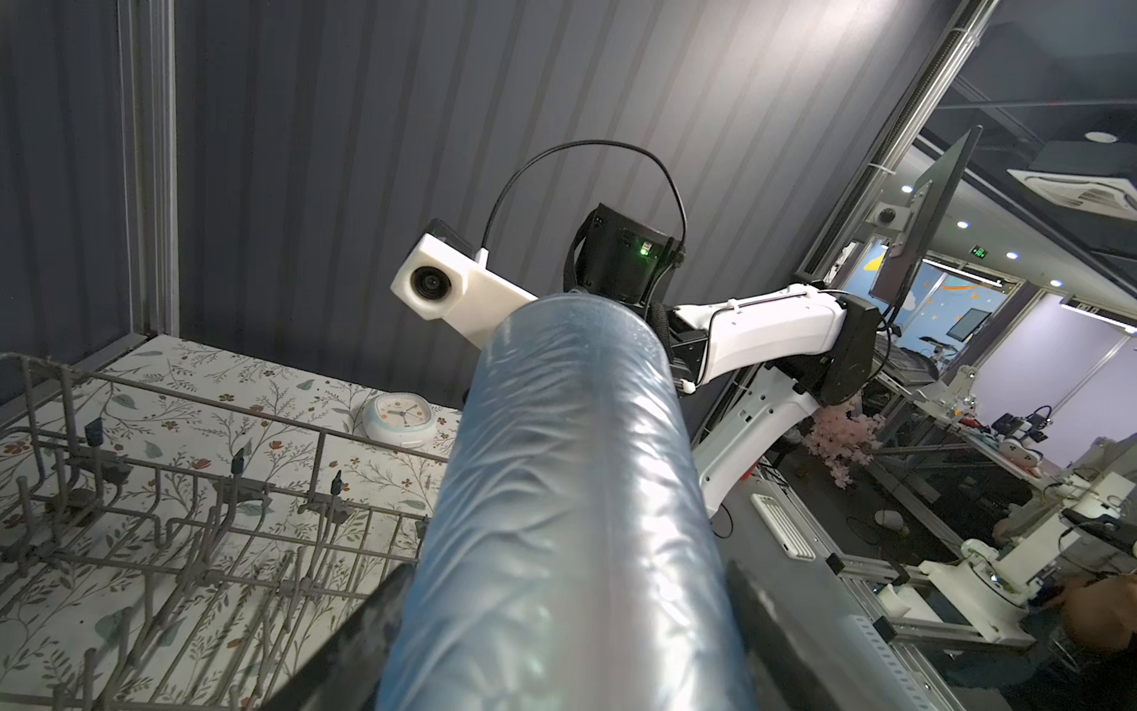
What's the distance to the table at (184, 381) from the camera position? Report lengths in metres.
Answer: 0.544
Jaw opening for the clock? Report lengths in metres.
Answer: 0.114
